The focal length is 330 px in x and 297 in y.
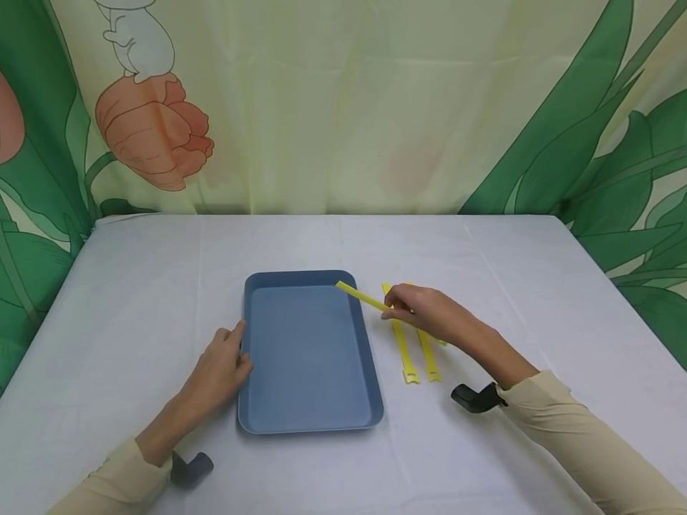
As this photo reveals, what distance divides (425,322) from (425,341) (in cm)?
11.6

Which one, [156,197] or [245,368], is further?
[156,197]

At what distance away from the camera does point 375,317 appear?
1.891 ft

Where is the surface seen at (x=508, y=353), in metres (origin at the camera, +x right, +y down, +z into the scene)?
(0.190, 0.124, 0.425)

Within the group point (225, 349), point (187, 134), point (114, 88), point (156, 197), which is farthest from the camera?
point (156, 197)

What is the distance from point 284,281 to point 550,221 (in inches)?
24.97

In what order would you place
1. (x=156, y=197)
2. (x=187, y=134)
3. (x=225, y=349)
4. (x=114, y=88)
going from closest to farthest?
(x=225, y=349) < (x=114, y=88) < (x=187, y=134) < (x=156, y=197)

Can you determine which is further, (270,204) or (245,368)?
(270,204)

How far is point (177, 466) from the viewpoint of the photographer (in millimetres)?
362

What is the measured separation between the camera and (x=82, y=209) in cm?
61.4

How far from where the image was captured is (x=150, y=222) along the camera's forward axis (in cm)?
66.7

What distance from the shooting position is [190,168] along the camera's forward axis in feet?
2.143

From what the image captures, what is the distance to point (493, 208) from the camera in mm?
828

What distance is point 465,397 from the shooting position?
450 millimetres

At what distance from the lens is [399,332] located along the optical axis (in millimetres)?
565

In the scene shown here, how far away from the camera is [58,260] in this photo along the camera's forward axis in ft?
1.780

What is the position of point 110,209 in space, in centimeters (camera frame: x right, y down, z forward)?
(-52.9, -12.0, 69.1)

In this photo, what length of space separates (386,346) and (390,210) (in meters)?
0.384

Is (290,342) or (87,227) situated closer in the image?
(290,342)

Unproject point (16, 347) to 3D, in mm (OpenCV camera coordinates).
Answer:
(-496, 153, 441)

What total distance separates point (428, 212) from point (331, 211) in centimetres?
23.1

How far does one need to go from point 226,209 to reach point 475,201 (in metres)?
0.564

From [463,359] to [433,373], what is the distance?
5.3 centimetres
